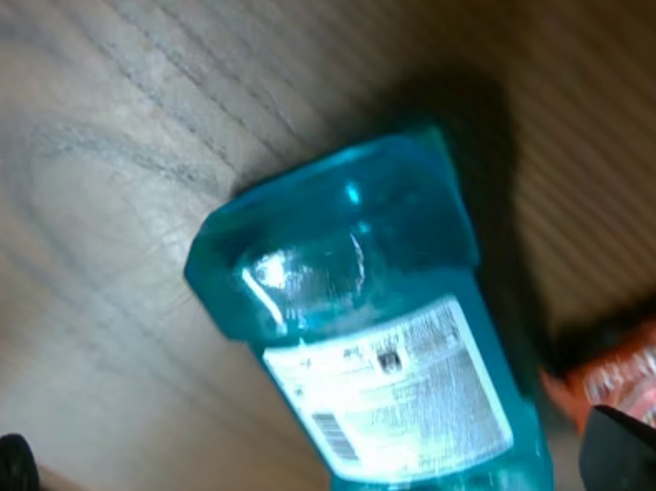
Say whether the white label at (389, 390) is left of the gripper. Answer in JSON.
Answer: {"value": false}
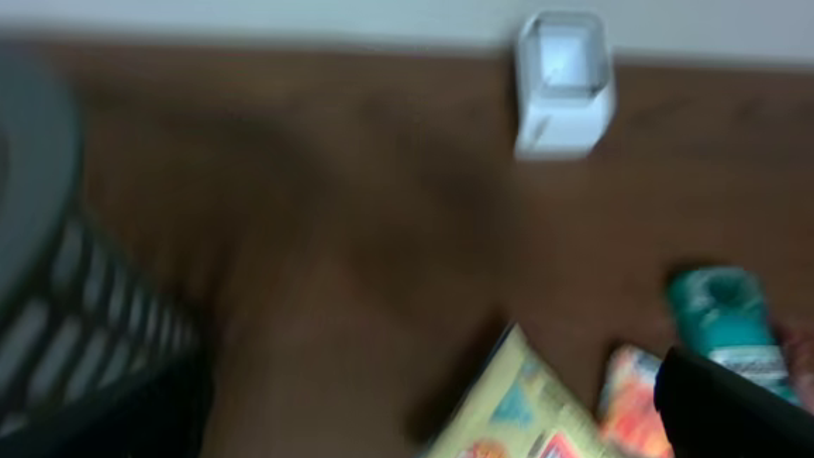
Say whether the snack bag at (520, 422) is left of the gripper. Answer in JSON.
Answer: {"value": false}
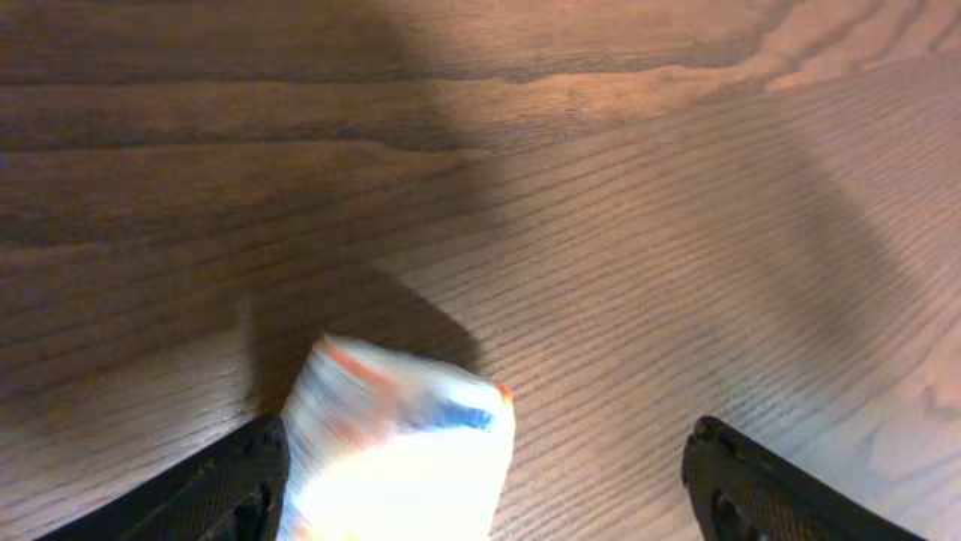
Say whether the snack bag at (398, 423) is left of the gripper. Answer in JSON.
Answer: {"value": true}
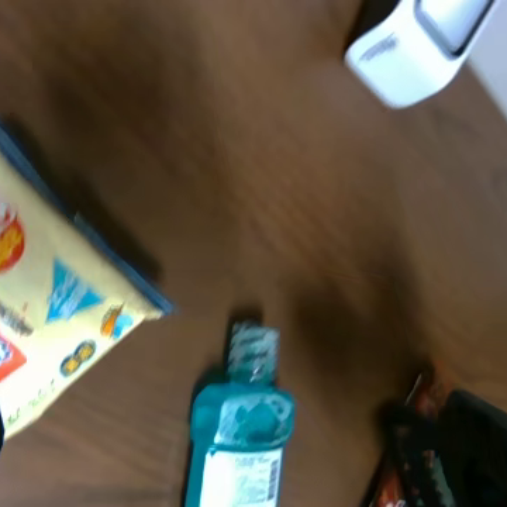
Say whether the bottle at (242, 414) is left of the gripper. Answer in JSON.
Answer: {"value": false}
